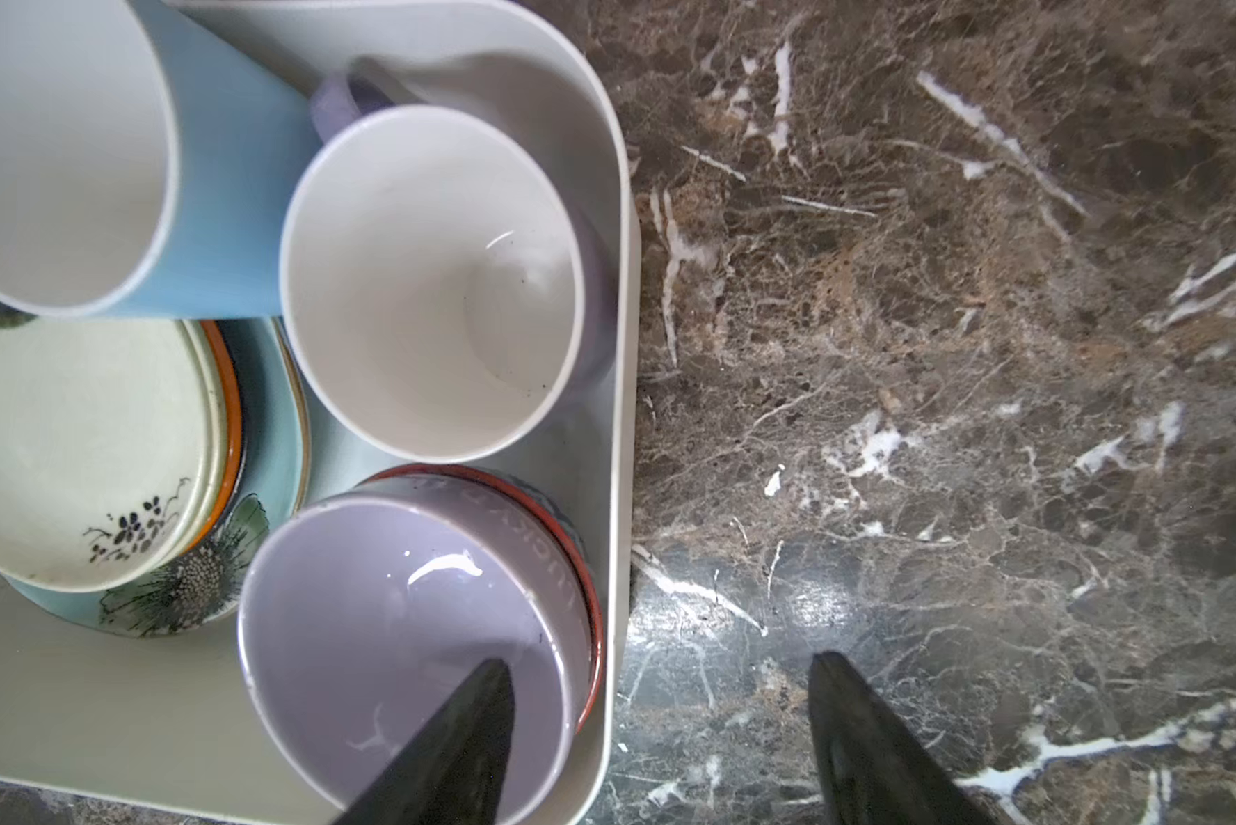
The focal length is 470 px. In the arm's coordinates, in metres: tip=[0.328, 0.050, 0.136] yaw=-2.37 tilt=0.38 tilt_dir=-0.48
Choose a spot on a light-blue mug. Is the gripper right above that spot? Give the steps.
Light-blue mug: pixel (192, 169)
Spot straight below the gripper: (689, 499)
Offset right in the image ≈ -0.114 m
Offset up in the image ≈ 0.102 m
Image right, in the arm's axes = (cos(yaw), sin(yaw)) = (cos(-2.37), sin(-2.37)) = (-0.717, -0.697)
Image up, in the arm's axes = (-sin(yaw), cos(yaw)) = (0.697, -0.717)
Move = offset right * image right + offset up * image up = -0.114 * (-0.717, -0.697) + 0.102 * (0.697, -0.717) = (0.153, 0.006) m
New position = tip + move = (0.328, 0.050) + (0.153, 0.006) = (0.481, 0.056) m
Length of the move = sqrt(0.153^2 + 0.006^2) = 0.153 m
Lined up (within 0.02 m)? 0.153 >= 0.02, so no
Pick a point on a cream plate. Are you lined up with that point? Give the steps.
Cream plate: pixel (117, 395)
Spot straight below the gripper: (689, 499)
Offset right in the image ≈ -0.247 m
Offset up in the image ≈ 0.045 m
Image right, in the arm's axes = (cos(yaw), sin(yaw)) = (cos(-2.37), sin(-2.37)) = (-0.717, -0.697)
Image up, in the arm's axes = (-sin(yaw), cos(yaw)) = (0.697, -0.717)
Move = offset right * image right + offset up * image up = -0.247 * (-0.717, -0.697) + 0.045 * (0.697, -0.717) = (0.208, 0.140) m
New position = tip + move = (0.328, 0.050) + (0.208, 0.140) = (0.536, 0.190) m
Length of the move = sqrt(0.208^2 + 0.140^2) = 0.251 m
Lined up (within 0.02 m)? 0.251 >= 0.02, so no
